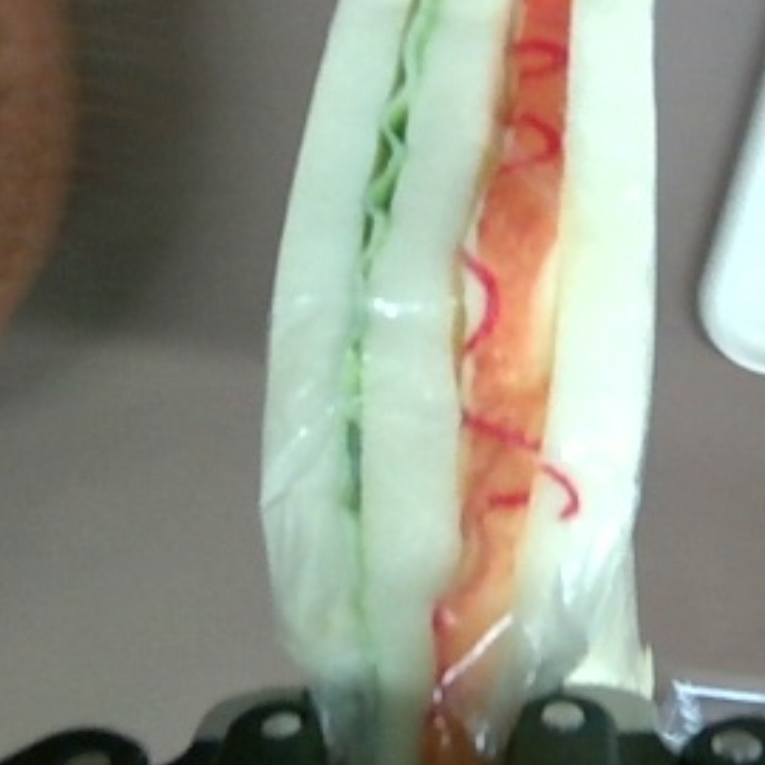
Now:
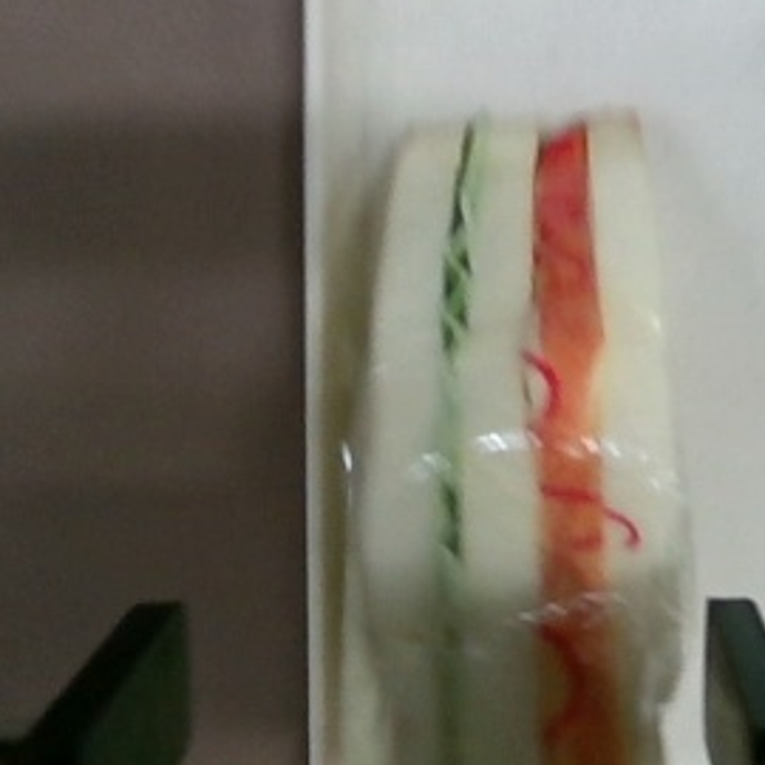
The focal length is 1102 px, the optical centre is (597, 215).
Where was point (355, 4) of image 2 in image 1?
out of view
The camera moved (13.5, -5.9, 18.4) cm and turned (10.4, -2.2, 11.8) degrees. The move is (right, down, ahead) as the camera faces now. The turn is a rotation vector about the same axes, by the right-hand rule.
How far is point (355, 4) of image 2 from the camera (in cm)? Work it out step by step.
Match in image 1: out of view, so can't triangulate
Depth: about 22.1 cm
